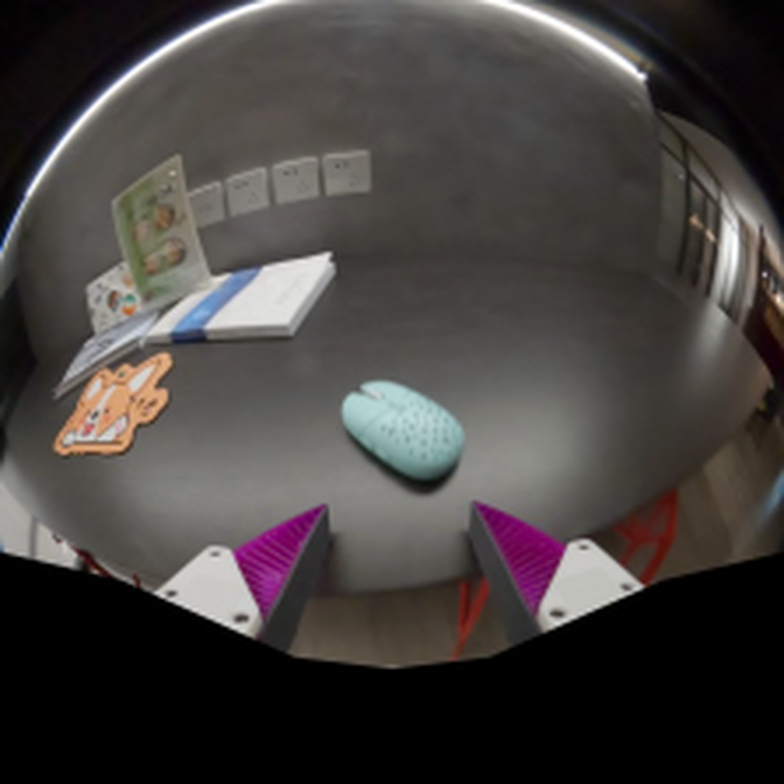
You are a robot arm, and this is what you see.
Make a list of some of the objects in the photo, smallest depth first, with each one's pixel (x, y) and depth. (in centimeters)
light blue computer mouse: [418, 439], 21.3 cm
white book: [274, 299], 41.6 cm
white wall socket: [208, 204], 45.5 cm
white wall socket: [246, 194], 46.4 cm
white wall socket: [295, 180], 46.9 cm
white wall socket: [348, 173], 47.7 cm

